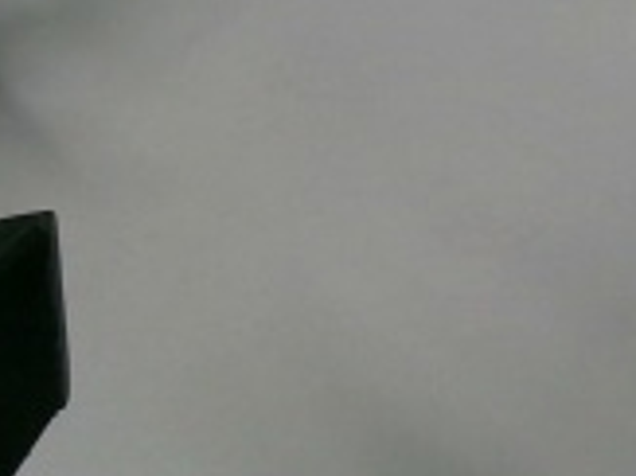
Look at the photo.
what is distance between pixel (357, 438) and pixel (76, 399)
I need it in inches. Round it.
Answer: 3 in or so.
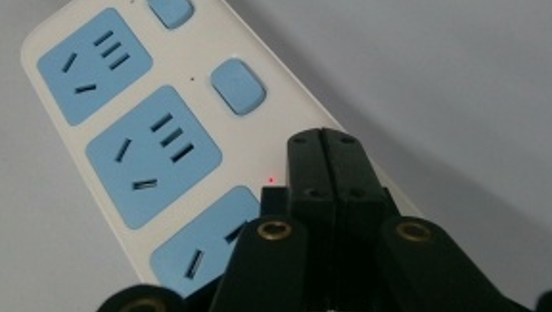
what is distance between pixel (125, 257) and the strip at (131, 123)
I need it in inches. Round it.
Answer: 2 in or so.
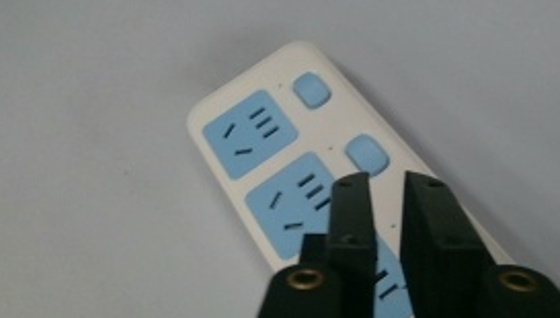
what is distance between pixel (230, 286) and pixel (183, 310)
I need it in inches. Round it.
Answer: 1 in or so.
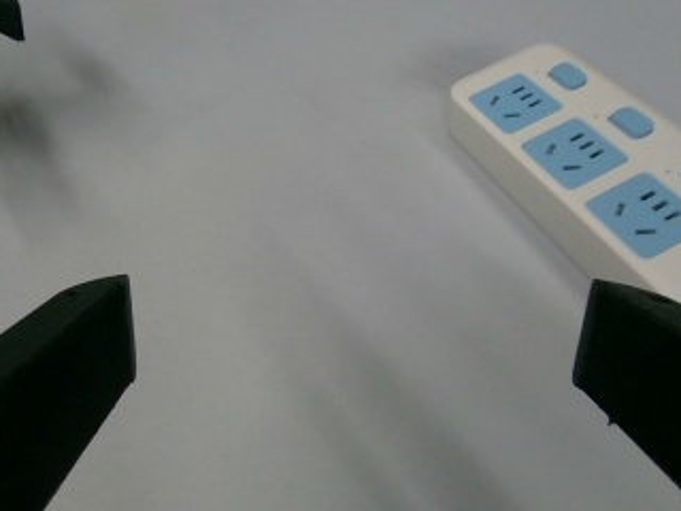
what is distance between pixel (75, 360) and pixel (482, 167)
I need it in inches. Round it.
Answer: 9 in or so.
